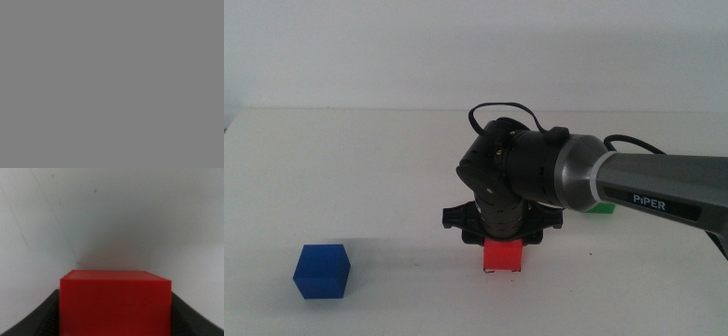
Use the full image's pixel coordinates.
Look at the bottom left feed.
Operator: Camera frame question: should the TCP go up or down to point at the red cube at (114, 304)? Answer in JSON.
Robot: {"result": "up"}
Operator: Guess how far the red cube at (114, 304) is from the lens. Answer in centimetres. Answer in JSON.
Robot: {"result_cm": 10.2}
